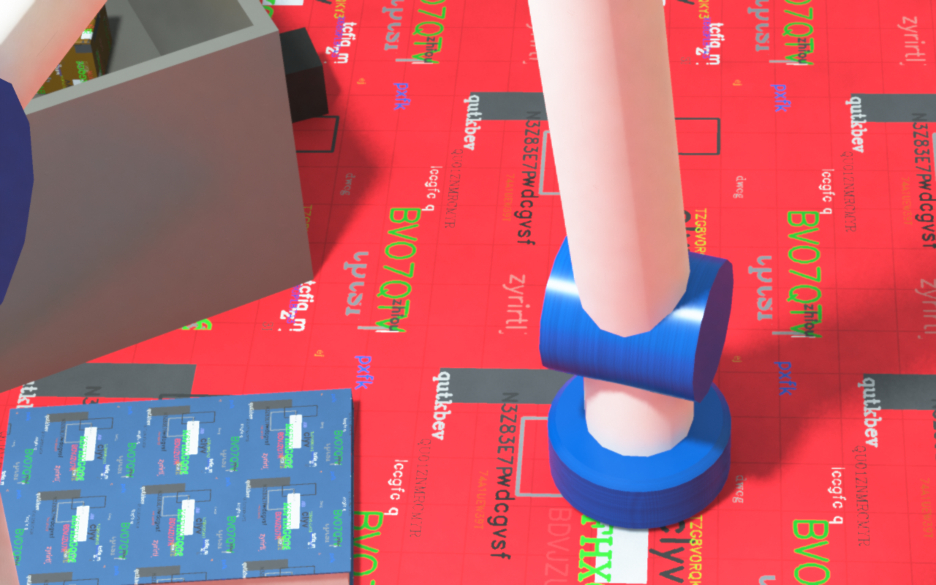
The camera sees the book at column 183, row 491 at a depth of 126 centimeters.
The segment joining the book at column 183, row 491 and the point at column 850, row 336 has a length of 35 centimeters.
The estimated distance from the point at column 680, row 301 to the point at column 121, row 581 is 29 centimeters.
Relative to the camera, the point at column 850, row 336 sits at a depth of 133 centimeters.
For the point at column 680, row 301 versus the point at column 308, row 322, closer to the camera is the point at column 680, row 301.
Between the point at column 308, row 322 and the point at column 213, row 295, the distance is 5 centimeters.
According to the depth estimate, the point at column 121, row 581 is 122 centimeters from the camera.
